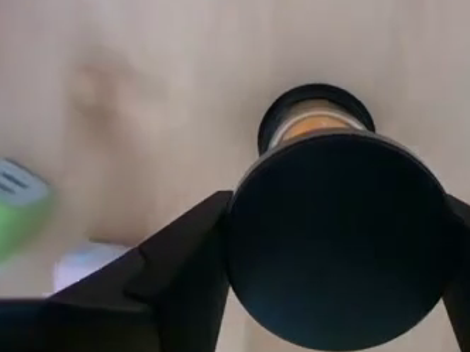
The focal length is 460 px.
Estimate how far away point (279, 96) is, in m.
0.201
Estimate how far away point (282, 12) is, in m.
0.195
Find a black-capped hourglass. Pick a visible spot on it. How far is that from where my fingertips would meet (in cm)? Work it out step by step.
Where the fingertips would meet: at (329, 213), depth ~ 11.0 cm
Black-capped hourglass: at (336, 233), depth ~ 9.0 cm
Ahead = object depth - fingertip depth = 9.0 - 11.0 = -2.0 cm
Right of the fingertips ~ 0.0 cm
Down from the fingertips ~ 0.1 cm
Total distance = sqrt(ahead**2 + right**2 + down**2) = sqrt((-2.0)**2 + 0.0**2 + 0.1**2) = 2.0 cm
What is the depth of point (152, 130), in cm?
20.5
